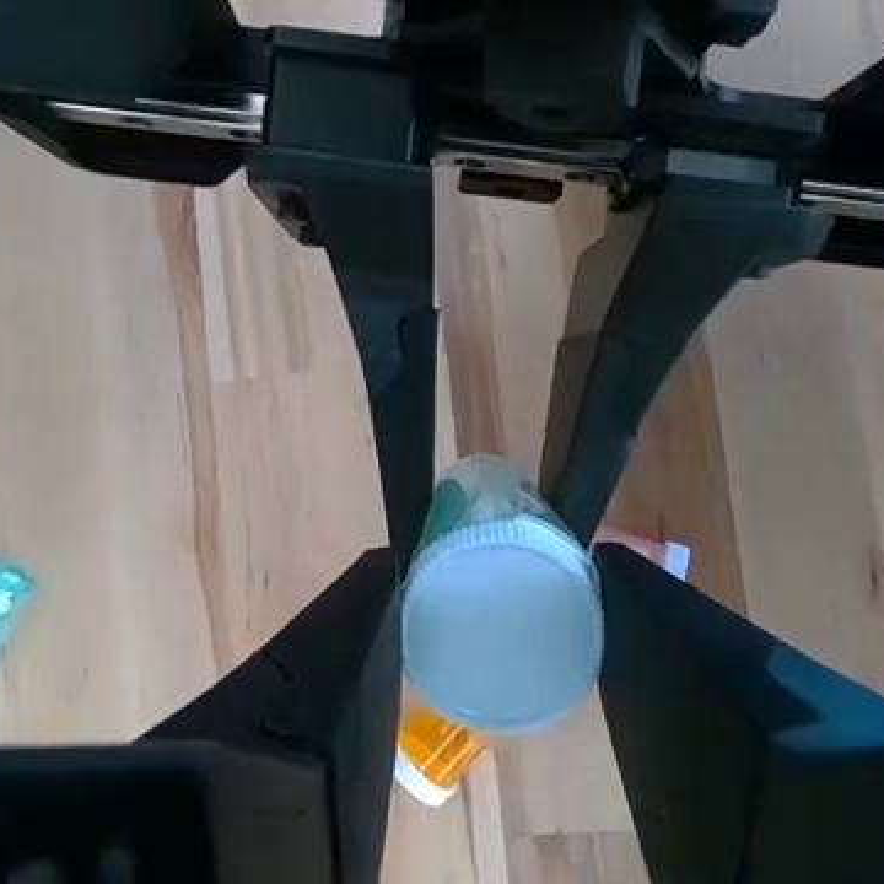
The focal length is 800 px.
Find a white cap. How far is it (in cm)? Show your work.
Pixel: (499, 637)
Edge pixels: (503, 521), (503, 732)
Size in pixels = 732 − 521 = 211 px
Physical size ≈ 2.6 cm
Distance = focal length × physical size / size in pixels = 800 × 2.6 / 211 = 9.9 cm
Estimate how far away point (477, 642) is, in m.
0.095
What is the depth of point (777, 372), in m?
0.260
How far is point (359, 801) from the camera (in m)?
0.072
